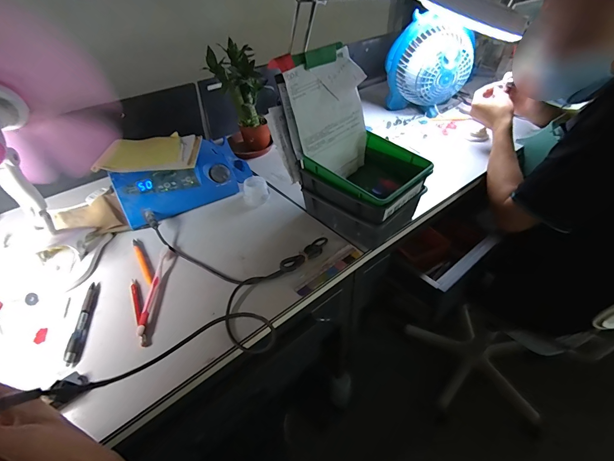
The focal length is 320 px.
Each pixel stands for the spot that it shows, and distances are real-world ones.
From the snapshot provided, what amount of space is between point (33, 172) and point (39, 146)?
0.047 m

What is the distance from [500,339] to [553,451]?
36.2 centimetres

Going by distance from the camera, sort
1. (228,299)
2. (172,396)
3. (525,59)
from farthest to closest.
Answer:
1. (525,59)
2. (228,299)
3. (172,396)

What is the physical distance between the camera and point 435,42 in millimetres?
835

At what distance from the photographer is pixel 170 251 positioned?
554 millimetres

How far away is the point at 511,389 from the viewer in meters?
1.149

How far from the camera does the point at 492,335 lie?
1113 mm

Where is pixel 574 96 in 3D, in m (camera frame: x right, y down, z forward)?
(0.498, -0.249, 0.594)

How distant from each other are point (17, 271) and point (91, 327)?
0.203m

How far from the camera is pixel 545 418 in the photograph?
3.456 ft

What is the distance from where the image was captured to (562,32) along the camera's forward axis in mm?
546

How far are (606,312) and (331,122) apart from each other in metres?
0.591

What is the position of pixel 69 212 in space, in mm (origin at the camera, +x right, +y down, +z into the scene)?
(-472, -36, 635)

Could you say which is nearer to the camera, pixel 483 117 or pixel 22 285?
pixel 22 285

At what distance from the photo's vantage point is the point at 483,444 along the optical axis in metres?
1.134

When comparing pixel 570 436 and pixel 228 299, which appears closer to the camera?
pixel 228 299

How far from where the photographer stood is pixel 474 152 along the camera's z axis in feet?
2.650

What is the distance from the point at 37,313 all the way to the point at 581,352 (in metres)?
1.117

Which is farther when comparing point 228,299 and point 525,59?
point 525,59

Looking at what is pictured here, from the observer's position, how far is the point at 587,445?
969mm

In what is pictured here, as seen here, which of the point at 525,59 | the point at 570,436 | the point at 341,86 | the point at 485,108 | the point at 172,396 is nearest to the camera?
the point at 172,396

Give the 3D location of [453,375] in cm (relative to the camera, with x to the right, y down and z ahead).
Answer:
(52.9, 52.2, 115.4)

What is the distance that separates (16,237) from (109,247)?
0.179 metres
